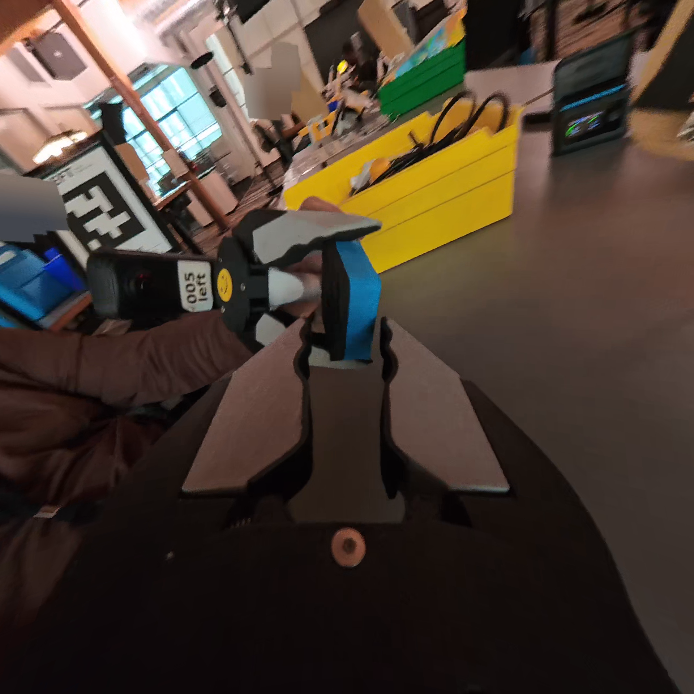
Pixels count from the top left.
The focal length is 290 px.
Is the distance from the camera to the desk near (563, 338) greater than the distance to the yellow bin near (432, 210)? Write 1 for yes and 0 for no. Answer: 0
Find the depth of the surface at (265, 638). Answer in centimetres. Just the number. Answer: 4.0
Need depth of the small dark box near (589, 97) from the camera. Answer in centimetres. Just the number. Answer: 34.1
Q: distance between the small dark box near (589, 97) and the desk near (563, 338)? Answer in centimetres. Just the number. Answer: 33.8
